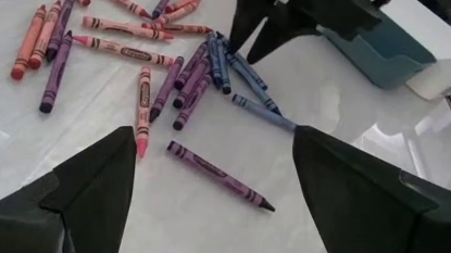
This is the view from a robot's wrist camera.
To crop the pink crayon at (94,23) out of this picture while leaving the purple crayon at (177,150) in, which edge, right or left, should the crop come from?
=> Left.
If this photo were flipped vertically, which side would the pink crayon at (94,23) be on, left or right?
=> Left.
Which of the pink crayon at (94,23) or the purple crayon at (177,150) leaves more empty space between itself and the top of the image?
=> The purple crayon.
